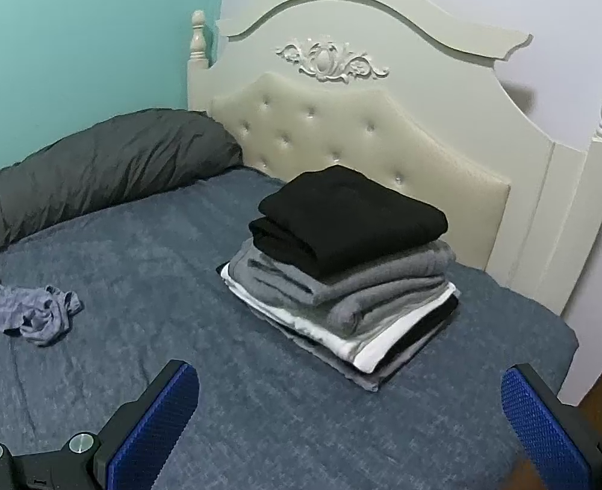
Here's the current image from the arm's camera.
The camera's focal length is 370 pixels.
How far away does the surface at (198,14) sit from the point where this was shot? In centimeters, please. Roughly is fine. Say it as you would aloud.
one hundred twenty-two centimetres
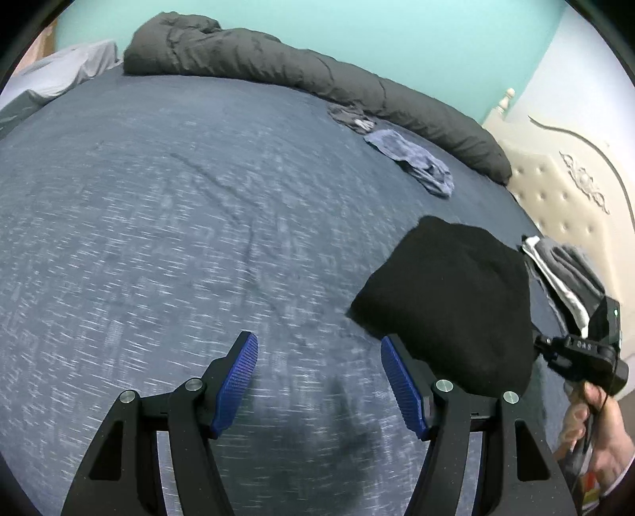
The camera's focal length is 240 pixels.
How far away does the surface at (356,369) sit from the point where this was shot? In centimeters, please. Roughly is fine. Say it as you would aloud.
twenty-one centimetres
